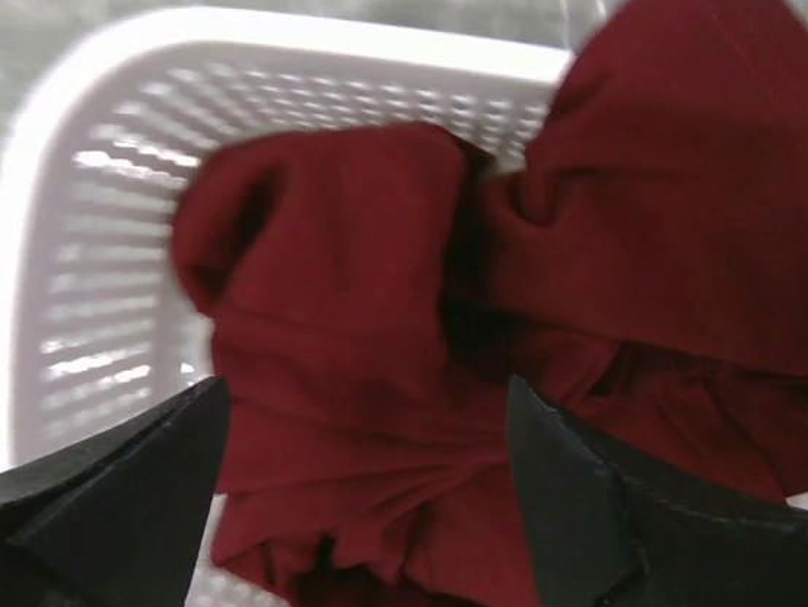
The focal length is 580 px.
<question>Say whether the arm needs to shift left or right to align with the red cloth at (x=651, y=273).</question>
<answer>right</answer>
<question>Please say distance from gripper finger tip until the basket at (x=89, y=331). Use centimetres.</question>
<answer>13.7 cm</answer>
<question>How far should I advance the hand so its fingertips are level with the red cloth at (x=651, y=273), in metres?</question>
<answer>0.050 m</answer>
